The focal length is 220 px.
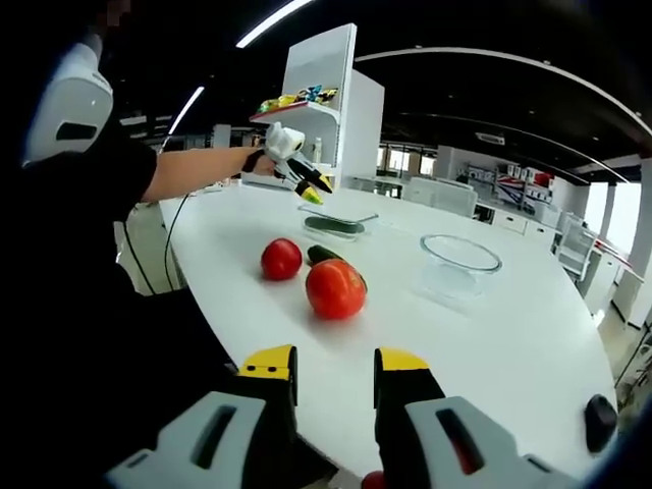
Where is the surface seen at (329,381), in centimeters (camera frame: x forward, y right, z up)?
(18.5, -0.9, -13.8)

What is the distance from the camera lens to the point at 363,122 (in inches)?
124.33

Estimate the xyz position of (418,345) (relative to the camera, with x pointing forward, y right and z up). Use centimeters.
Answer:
(23.5, 10.0, -12.7)

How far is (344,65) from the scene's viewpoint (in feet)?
3.610

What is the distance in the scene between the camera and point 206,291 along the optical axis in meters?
0.287

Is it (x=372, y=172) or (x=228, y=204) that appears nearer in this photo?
(x=228, y=204)

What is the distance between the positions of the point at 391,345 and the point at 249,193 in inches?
43.28

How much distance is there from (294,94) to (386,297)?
5.944ft

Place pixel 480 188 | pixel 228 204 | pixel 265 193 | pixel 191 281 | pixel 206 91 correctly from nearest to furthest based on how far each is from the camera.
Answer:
1. pixel 191 281
2. pixel 228 204
3. pixel 265 193
4. pixel 206 91
5. pixel 480 188

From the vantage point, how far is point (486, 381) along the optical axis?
17.0 cm

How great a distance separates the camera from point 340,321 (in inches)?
10.69

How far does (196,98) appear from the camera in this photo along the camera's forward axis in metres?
3.371

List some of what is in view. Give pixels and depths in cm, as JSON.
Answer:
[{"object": "broad white rounded table", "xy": [509, 336], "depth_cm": 23.6}]

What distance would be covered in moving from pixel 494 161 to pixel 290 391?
6712mm

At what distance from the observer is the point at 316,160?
4.607ft

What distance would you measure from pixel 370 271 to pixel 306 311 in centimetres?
16.6

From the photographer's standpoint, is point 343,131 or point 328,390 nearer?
point 328,390

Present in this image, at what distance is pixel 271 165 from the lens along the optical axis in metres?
0.443
